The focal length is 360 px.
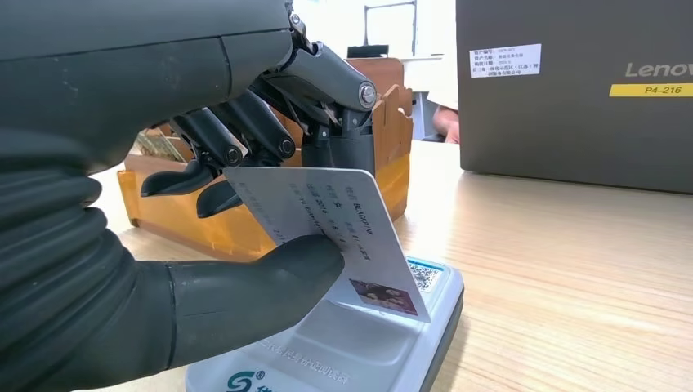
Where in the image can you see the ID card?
(342, 238)

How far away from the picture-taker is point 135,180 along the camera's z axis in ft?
1.00

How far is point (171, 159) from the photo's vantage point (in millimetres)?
269
